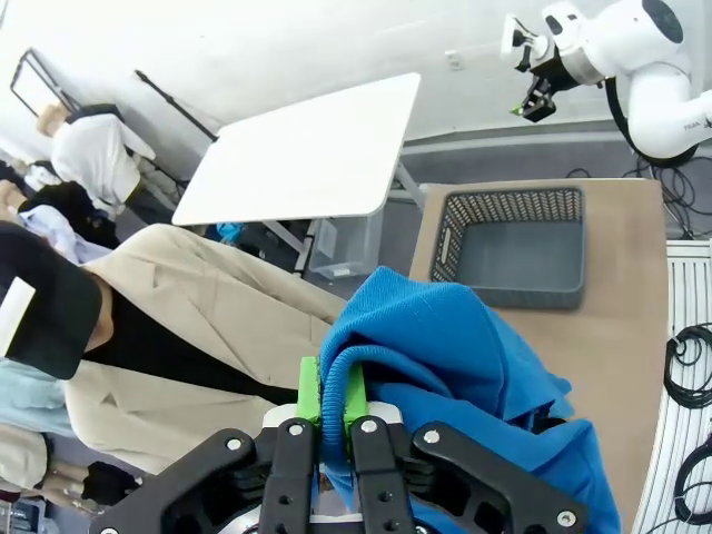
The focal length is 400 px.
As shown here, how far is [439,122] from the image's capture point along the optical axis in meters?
2.179

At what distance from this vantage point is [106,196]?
252.2 cm

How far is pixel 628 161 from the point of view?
1633 millimetres

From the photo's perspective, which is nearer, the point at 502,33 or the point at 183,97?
the point at 502,33

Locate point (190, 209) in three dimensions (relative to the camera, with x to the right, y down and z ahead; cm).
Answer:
(-75.7, -27.0, 174.9)

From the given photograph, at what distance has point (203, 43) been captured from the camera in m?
1.953

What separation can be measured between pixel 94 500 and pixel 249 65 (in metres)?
3.187

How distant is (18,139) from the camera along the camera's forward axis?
345.4cm

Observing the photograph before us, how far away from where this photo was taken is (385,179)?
3.809 ft

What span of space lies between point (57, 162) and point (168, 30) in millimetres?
1243

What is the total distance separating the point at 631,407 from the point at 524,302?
0.984 ft

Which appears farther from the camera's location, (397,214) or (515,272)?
(397,214)

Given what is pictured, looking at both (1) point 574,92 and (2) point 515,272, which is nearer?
(2) point 515,272

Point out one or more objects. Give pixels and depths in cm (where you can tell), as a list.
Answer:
- blue knit sweater (445, 346)
- table (623, 335): 64.8 cm

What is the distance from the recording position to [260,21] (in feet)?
5.749

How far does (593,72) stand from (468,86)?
1567mm

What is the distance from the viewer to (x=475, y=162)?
2.140m

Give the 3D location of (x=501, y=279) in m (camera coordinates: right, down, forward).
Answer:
(0.316, 0.025, 0.838)
